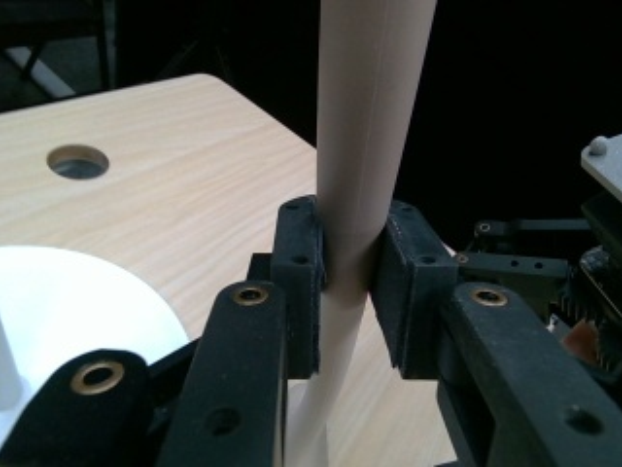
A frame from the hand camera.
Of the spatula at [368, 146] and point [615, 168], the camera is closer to the spatula at [368, 146].
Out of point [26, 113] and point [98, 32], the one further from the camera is point [98, 32].
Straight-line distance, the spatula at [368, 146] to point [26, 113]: 17.2 inches.
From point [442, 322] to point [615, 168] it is 4.5 inches.
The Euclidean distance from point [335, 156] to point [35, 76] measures 68.6 inches.
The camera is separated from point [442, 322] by 3.1 inches.
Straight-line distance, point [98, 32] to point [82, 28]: 1.8 inches.
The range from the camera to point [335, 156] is 3.3 inches.
